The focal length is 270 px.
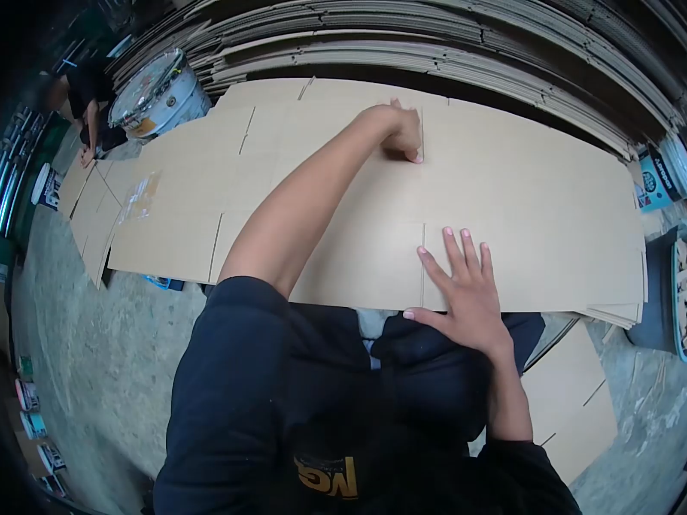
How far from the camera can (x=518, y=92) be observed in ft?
1.333

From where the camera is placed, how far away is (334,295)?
38.7 centimetres

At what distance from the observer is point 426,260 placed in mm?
363

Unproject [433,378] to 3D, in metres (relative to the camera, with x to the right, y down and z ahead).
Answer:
(0.158, 0.217, 0.420)

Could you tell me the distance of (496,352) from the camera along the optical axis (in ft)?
0.938

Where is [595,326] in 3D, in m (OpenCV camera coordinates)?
(0.771, 0.212, 0.516)

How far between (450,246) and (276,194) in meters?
0.254

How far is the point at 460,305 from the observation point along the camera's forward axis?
320 millimetres

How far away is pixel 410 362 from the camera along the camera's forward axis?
44.6 centimetres

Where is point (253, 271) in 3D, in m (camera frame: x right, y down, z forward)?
(-0.075, 0.011, 0.212)

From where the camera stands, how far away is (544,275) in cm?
38.7

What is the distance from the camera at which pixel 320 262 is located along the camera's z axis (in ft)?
1.319

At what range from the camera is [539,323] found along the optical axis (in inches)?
16.84

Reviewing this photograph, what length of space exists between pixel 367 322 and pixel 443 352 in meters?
0.227

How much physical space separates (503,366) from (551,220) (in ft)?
0.931
